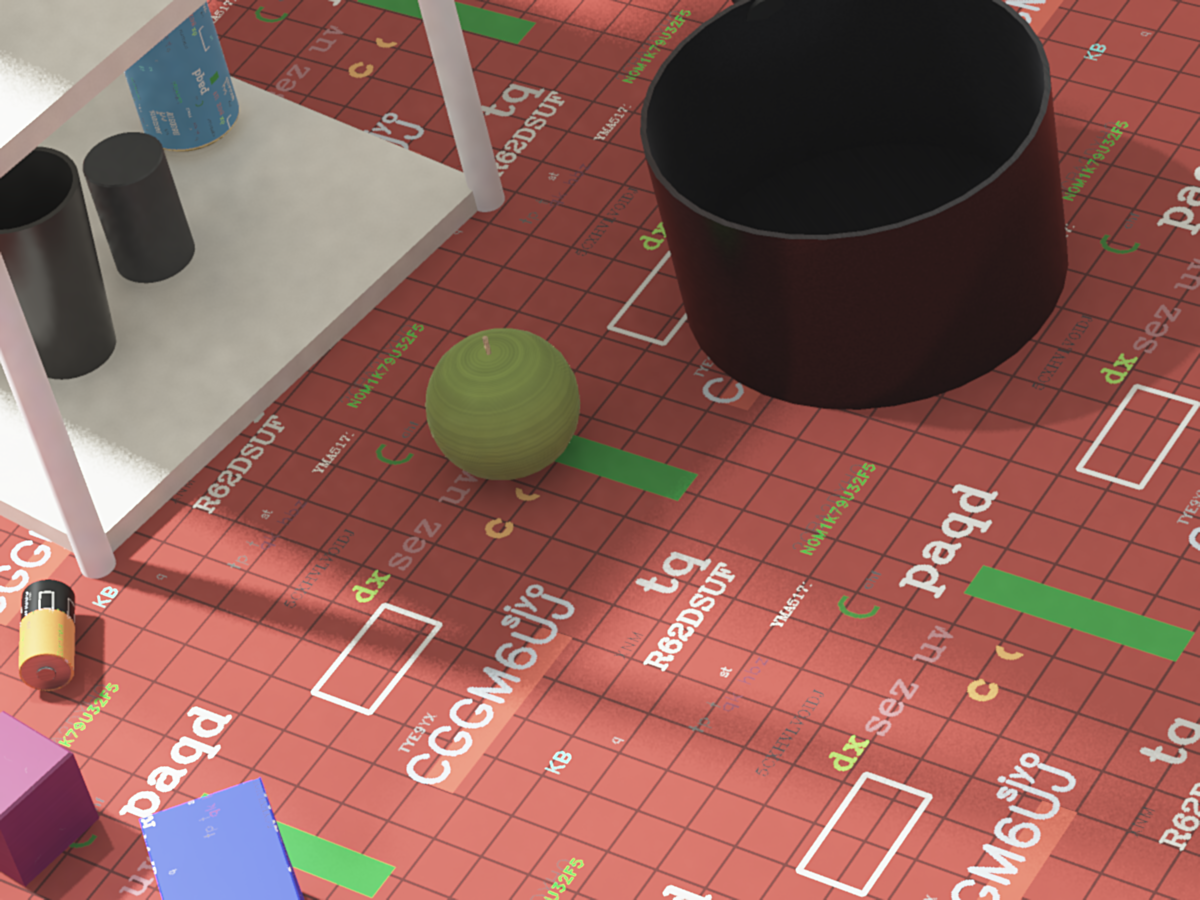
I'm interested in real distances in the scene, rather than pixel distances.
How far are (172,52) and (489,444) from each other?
0.331 metres

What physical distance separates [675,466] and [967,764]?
0.247 meters

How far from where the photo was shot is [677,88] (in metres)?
2.066

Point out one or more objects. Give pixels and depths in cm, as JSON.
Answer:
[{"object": "battery", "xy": [47, 635], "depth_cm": 197.5}, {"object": "cup", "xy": [55, 264], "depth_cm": 206.1}]

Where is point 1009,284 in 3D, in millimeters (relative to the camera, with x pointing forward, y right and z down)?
(1998, 197, -79)

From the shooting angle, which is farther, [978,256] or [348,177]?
[348,177]

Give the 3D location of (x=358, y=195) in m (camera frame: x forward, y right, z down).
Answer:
(2.182, -0.127, -0.133)

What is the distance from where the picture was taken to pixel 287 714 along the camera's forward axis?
1.946 m

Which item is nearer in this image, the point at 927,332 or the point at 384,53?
the point at 927,332

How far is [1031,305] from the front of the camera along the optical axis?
202.2 centimetres

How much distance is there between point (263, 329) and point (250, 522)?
125 mm

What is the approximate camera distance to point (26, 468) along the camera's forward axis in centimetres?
207.8

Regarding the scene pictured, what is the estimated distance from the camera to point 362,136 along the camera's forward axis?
2217mm

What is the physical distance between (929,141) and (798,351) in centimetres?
19.4

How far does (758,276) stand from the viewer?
1.974 m

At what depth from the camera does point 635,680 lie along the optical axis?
6.304 feet

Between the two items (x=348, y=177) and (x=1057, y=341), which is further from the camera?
(x=348, y=177)

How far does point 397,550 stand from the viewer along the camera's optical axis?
201.0 cm
